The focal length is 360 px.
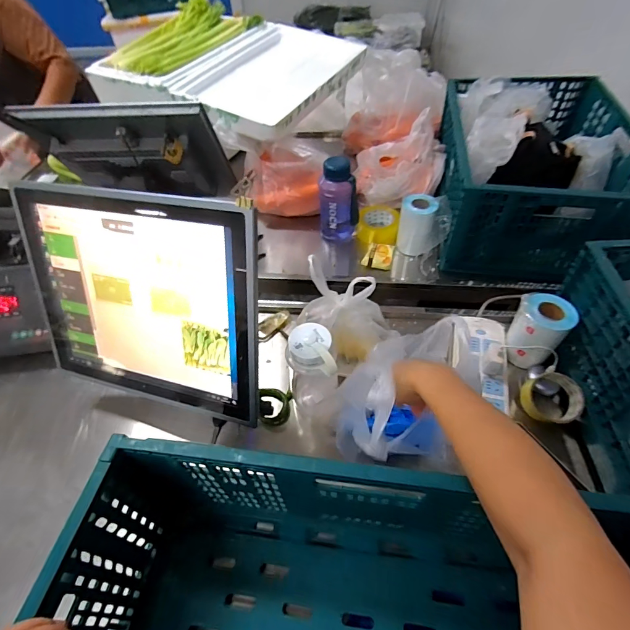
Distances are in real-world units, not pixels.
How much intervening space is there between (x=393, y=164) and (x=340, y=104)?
155.6cm

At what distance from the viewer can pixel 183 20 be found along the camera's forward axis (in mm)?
1206

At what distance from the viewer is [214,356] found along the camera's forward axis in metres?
0.530

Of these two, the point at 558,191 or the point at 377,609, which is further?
the point at 558,191

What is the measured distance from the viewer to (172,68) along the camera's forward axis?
1.002 m

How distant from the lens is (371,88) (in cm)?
105.8

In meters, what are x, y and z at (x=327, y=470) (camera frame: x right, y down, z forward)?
(0.013, 0.163, 0.378)

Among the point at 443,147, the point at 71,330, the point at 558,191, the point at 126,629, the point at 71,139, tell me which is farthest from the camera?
the point at 443,147

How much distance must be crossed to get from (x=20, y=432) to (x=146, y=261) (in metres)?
0.459

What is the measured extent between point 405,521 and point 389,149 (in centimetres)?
92.5

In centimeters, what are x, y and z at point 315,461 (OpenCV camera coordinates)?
(0.0, 15.6, 38.3)

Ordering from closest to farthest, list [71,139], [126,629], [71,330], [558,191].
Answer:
[126,629], [71,330], [558,191], [71,139]

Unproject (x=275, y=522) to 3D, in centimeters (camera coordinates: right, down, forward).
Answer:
(-6.0, 31.4, 54.5)

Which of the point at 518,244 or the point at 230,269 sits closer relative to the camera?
the point at 230,269

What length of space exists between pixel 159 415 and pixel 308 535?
37.5cm

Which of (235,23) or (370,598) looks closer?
(370,598)

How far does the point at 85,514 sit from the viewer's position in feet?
1.183

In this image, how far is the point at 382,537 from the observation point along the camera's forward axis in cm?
51.9

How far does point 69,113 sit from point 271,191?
0.451 m

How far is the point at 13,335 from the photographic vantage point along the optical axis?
72.5cm

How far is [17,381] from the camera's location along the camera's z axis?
732 millimetres

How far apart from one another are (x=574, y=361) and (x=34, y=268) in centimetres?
93.0

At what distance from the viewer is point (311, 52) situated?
120.7 centimetres
